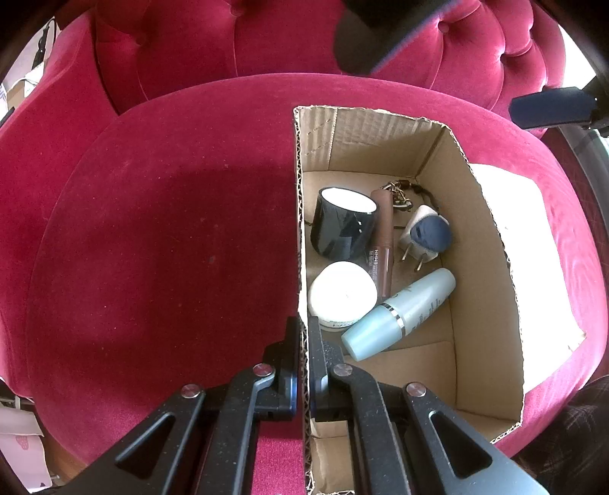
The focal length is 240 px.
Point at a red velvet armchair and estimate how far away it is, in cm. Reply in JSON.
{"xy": [171, 236], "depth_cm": 16.7}
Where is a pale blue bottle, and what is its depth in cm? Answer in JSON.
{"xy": [400, 313], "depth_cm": 12.5}
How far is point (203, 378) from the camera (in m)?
0.130
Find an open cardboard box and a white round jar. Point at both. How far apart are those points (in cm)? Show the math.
Open cardboard box: at (483, 243), depth ≈ 11.0 cm
White round jar: at (342, 295), depth ≈ 11.9 cm
Difference across the image ≈ 9.4 cm
Depth difference = 11.9 - 11.0 = 0.9 cm
Total distance = sqrt(difference across the image^2 + depth difference^2) = sqrt(9.4^2 + 0.9^2) = 9.4 cm
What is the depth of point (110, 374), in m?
0.124
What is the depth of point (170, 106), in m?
0.248
